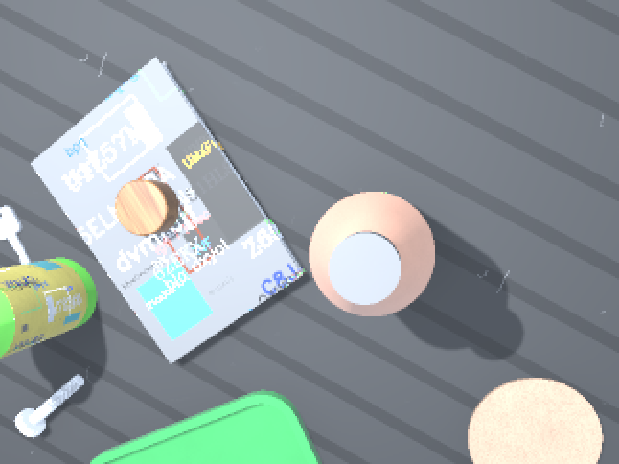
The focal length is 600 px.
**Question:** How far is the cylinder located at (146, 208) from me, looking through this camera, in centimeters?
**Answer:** 41.9

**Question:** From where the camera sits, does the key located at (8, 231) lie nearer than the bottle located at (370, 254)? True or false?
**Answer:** False

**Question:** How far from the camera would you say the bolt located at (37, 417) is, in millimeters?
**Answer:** 471

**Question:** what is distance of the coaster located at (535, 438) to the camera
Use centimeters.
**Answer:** 42.6

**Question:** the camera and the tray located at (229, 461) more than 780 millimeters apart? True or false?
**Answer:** False

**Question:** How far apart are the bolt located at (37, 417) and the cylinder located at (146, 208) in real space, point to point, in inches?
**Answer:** 8.2

